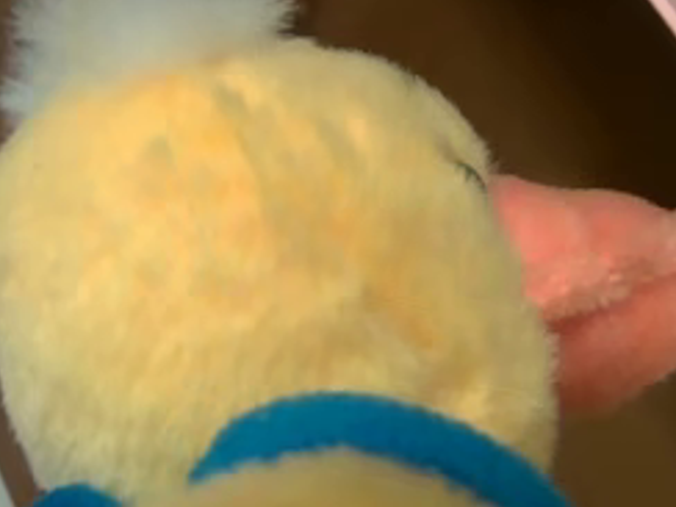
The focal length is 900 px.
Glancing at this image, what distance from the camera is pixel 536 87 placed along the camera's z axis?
29.6 centimetres

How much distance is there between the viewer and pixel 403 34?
31.2 centimetres

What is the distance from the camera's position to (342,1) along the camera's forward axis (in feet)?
0.859

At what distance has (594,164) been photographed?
0.288 meters

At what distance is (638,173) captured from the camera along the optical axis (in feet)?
0.916

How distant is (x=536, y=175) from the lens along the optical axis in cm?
30.0

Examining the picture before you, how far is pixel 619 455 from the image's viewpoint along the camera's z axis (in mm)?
297

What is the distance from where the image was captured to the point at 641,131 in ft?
0.907
